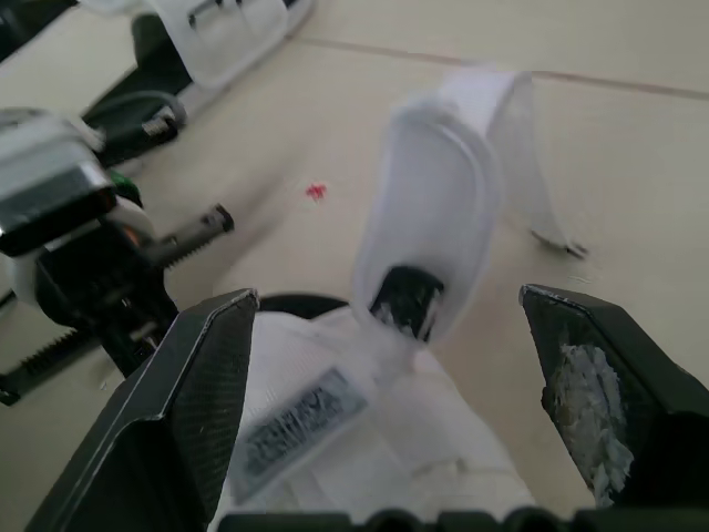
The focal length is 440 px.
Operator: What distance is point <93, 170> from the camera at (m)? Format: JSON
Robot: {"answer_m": 0.150}
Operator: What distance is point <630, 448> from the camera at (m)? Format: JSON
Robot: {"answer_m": 0.064}
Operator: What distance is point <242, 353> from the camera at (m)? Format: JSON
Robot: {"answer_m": 0.092}
